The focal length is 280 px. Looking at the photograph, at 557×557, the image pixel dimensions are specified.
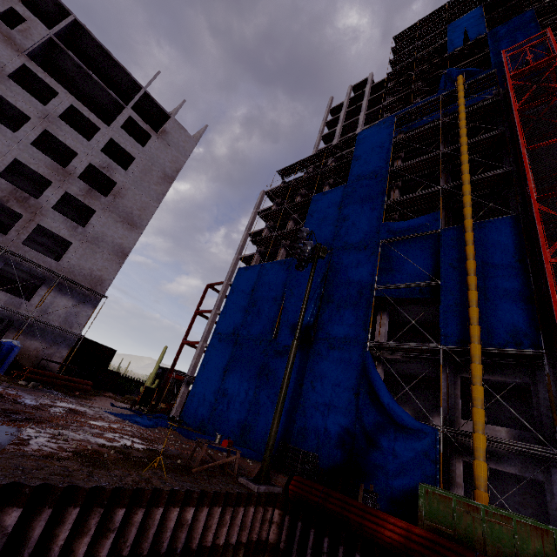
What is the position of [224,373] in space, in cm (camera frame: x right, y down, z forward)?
(-464, 812, 2373)

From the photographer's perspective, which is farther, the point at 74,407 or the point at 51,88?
the point at 51,88

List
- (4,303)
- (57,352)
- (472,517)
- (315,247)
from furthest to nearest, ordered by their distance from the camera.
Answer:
(57,352) > (4,303) > (315,247) > (472,517)

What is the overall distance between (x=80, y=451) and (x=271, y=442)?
643 cm

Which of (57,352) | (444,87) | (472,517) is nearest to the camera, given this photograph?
(472,517)

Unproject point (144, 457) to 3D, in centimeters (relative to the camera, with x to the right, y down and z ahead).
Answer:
(-455, 609, 948)

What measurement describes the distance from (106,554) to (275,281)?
69.2ft

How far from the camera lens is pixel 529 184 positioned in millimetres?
15250

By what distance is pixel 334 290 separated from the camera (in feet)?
69.4

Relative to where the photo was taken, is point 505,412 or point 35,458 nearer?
point 35,458

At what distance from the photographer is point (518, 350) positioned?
505 inches

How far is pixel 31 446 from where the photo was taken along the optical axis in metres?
7.31

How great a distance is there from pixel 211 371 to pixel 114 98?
102 ft

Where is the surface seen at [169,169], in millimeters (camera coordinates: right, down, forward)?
(-13567, -13567, 34594)

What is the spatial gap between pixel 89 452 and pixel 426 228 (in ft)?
68.6

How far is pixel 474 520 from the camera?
9094mm

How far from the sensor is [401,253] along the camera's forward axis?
19781 mm

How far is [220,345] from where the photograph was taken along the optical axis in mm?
26031

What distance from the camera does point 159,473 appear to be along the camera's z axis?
8.44m

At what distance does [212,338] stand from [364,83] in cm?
5265

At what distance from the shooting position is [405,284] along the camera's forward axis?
18.0 meters

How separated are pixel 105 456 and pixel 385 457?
12212 millimetres

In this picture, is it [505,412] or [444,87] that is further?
[444,87]
